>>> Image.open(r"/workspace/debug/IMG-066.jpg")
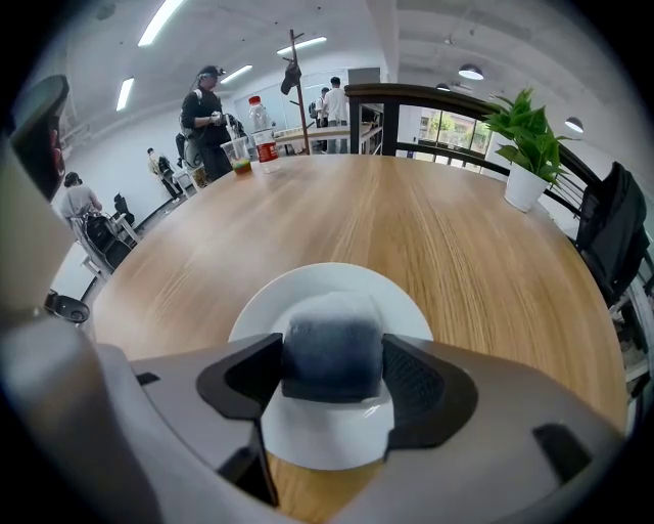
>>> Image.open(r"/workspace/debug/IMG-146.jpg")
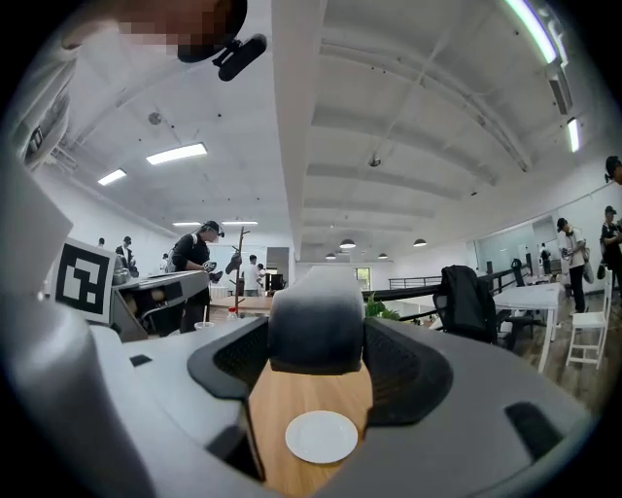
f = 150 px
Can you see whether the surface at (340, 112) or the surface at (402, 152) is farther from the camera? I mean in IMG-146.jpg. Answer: surface at (402, 152)
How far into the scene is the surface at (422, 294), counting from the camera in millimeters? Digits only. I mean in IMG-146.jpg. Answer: 1033
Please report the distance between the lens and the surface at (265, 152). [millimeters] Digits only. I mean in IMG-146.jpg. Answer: 2748
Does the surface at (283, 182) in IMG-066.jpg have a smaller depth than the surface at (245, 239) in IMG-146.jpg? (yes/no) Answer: yes
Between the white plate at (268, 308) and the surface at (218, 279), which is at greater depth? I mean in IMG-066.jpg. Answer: surface at (218, 279)
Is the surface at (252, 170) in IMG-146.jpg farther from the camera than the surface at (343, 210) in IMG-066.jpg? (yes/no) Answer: yes
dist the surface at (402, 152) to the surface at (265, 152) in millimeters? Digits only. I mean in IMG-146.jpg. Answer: 2940
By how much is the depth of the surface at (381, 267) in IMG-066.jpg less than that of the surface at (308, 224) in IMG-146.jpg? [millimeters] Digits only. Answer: 5804
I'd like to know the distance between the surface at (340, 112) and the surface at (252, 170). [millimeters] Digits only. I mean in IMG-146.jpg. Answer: 2454
